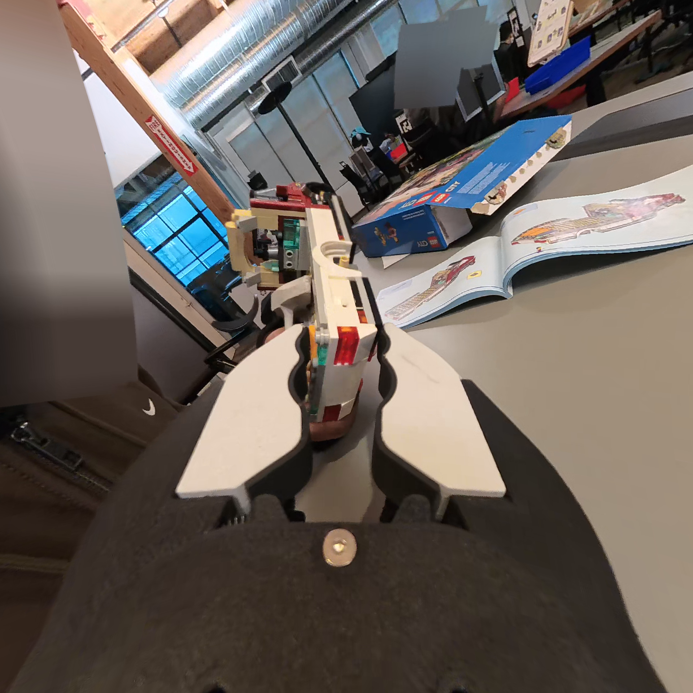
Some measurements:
Give the depth of point <492, 130> relative to the camera. Answer in m.

It's roughly 1.787 m from the lens.

Depth to the open instruction booklet at <525, 255>, please. Answer in m.

0.259 m from the camera.

i need the depth for point <327, 358>
Answer in m.

Roughly 0.122 m.

Say the depth of the model at <334, 292>. Answer in m.

Roughly 0.130 m.

I'd like the distance from the camera to the blue set box at <450, 202>. Answer in m.

The depth is 0.392 m.

what depth is point <618, 40> at
Answer in m.

I'd say 1.656 m.

